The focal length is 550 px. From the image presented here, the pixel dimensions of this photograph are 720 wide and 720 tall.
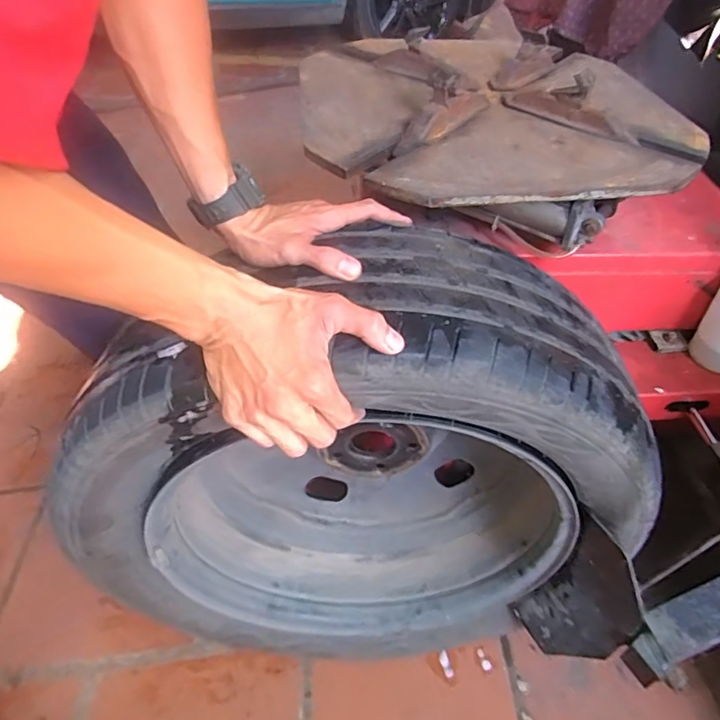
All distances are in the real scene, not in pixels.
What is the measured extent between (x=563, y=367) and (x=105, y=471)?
436 mm

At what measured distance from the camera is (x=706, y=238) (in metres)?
0.831

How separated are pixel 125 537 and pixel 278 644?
0.325 m

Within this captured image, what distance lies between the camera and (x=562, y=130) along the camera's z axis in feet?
2.287

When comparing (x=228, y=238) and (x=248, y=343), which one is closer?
(x=248, y=343)

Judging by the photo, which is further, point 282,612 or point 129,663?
point 129,663

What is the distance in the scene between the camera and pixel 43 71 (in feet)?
0.851

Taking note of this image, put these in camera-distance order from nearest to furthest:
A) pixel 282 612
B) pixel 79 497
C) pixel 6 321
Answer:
pixel 79 497
pixel 282 612
pixel 6 321

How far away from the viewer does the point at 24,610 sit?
1.027 m

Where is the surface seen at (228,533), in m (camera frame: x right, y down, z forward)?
(-0.173, 0.231, 0.837)

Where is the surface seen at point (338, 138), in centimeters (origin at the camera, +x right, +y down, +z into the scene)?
(-2.6, -28.8, 67.5)

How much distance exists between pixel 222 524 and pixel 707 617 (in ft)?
2.086

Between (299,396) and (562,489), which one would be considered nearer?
(299,396)

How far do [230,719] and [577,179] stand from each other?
2.944 feet

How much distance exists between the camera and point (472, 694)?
2.995 ft

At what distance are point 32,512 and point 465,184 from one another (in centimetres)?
100.1

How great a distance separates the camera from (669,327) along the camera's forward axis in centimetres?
92.0

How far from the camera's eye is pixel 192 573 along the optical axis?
2.499ft

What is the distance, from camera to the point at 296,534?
2.996 ft

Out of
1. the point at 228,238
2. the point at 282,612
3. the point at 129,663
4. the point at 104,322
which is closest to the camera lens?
the point at 228,238

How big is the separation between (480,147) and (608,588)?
0.575 metres

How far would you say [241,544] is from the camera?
0.856 m

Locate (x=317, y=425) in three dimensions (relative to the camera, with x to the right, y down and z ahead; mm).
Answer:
(-29, 47, 448)
